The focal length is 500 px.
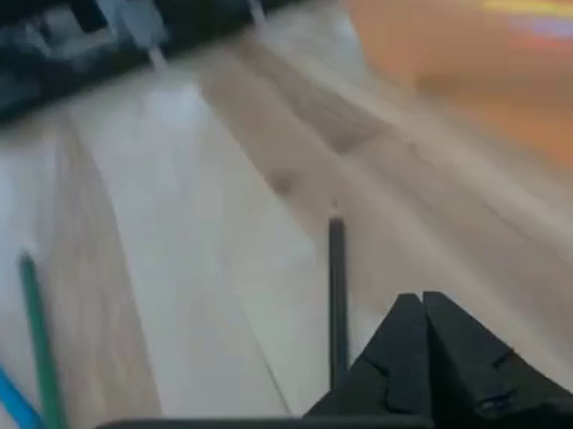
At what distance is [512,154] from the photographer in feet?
0.799

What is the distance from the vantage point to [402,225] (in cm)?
23.2

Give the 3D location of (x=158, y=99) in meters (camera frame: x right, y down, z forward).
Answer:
(-0.105, -0.096, 0.443)

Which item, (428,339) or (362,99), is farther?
(362,99)

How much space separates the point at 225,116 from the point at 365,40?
0.117 meters

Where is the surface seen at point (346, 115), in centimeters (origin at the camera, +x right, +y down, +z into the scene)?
(4.0, -6.5, 32.6)

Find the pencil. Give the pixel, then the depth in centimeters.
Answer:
(336, 299), 21.0 centimeters

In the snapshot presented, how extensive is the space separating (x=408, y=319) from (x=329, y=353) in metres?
0.111

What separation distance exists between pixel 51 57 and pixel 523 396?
0.530 meters

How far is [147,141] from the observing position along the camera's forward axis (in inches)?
15.32

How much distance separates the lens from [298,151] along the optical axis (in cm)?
31.0

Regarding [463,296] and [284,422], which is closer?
[284,422]

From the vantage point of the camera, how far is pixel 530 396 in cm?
5.7

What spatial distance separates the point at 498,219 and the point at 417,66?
0.135 meters

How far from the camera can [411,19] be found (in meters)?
0.285

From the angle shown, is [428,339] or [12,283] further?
[12,283]

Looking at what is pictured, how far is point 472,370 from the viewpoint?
66 mm

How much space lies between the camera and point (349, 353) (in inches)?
7.46
